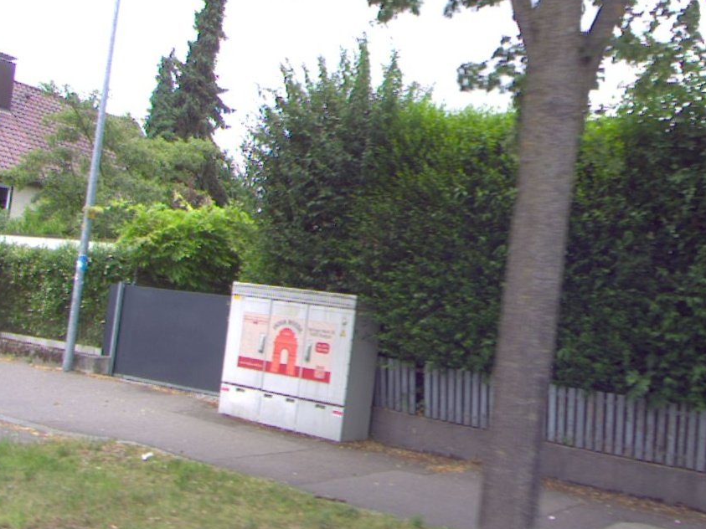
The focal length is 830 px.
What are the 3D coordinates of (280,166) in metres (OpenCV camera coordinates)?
(-0.84, -1.13, 10.54)

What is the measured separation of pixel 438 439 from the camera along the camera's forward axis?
907cm

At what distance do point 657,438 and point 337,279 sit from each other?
4.03 m

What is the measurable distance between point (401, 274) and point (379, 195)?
3.07 feet

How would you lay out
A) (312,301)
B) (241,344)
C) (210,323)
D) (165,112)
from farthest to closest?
(165,112), (210,323), (241,344), (312,301)

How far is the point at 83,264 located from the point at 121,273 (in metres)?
0.80

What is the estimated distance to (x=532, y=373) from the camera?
3991 mm

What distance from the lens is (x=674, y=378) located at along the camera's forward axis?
7459 millimetres

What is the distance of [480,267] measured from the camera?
861 cm

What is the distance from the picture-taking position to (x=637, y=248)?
777 centimetres

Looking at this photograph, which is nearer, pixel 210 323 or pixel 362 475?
pixel 362 475

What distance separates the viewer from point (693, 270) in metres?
7.43

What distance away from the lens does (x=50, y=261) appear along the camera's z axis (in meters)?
14.3

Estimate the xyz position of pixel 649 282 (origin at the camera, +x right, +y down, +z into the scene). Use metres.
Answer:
(2.84, 0.15, 7.64)

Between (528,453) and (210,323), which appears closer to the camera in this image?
(528,453)

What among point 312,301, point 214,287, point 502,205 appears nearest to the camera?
point 502,205

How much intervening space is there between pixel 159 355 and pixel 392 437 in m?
4.55

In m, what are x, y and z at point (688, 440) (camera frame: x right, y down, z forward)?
(3.34, 1.68, 7.75)

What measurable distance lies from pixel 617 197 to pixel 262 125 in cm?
447

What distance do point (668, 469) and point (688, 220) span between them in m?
2.30

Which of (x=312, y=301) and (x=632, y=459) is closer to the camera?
(x=632, y=459)

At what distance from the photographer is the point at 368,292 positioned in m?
9.60

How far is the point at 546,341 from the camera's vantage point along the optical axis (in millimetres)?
4051
